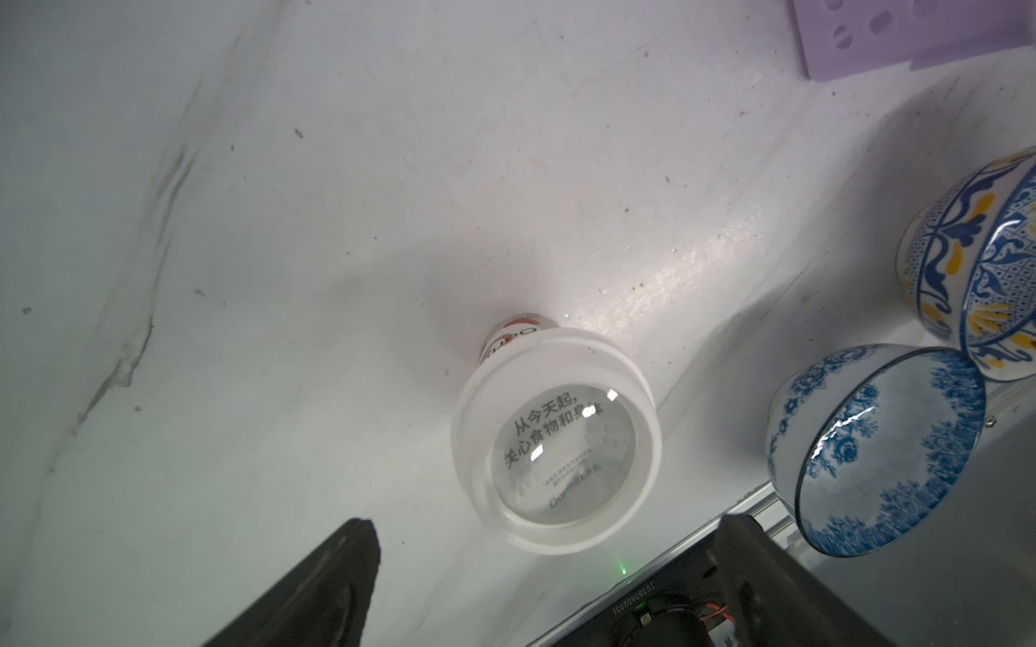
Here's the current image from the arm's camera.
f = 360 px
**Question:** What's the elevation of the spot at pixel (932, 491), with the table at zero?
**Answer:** 5.6 cm

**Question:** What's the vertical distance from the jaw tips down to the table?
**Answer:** 9.3 cm

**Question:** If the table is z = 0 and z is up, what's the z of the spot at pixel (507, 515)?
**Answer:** 7.4 cm

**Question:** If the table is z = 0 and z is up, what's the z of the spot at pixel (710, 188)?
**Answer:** 0.0 cm

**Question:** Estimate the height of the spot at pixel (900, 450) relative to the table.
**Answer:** 3.7 cm

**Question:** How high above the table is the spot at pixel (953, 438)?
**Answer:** 5.2 cm

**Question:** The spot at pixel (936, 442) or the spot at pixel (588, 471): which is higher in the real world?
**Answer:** the spot at pixel (588, 471)

